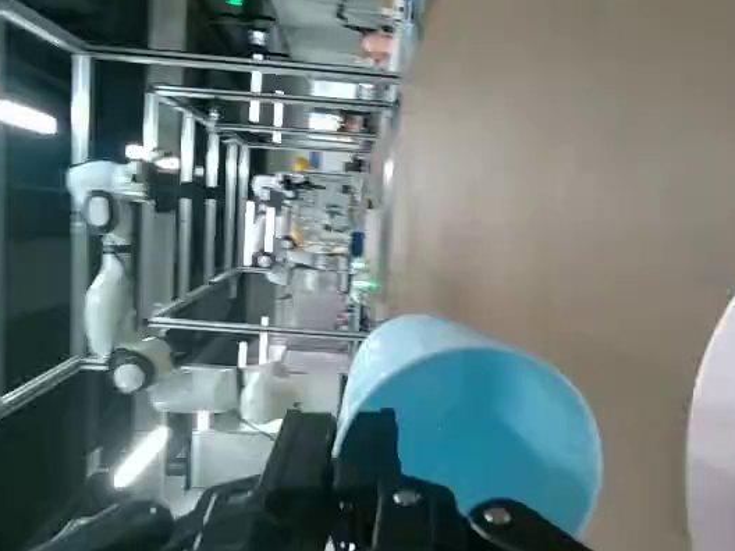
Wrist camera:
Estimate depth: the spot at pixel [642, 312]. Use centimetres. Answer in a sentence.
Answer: The depth of the spot at pixel [642, 312] is 27.4 cm.
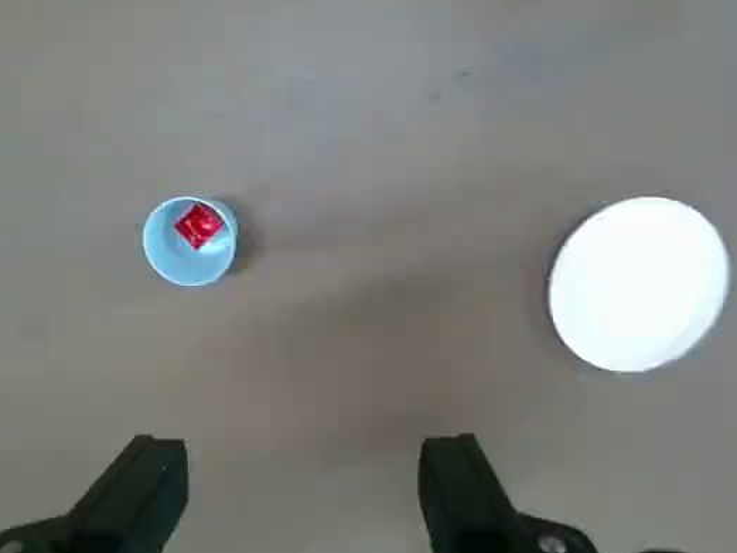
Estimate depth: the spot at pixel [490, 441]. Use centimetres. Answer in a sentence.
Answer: The depth of the spot at pixel [490, 441] is 61.5 cm.
